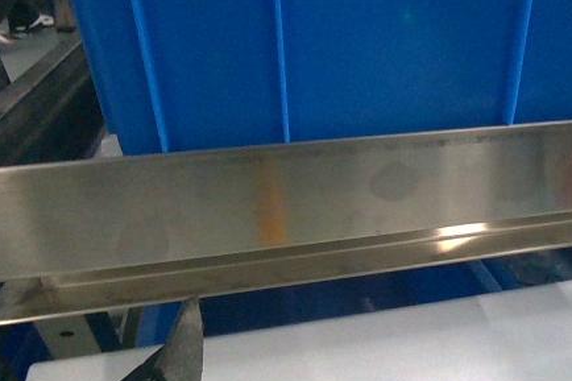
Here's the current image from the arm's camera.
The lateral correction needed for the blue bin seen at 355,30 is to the left.
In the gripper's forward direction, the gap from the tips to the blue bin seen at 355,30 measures 22.2 cm.
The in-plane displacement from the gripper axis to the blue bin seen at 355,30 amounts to 1.2 cm left and 2.2 cm up.
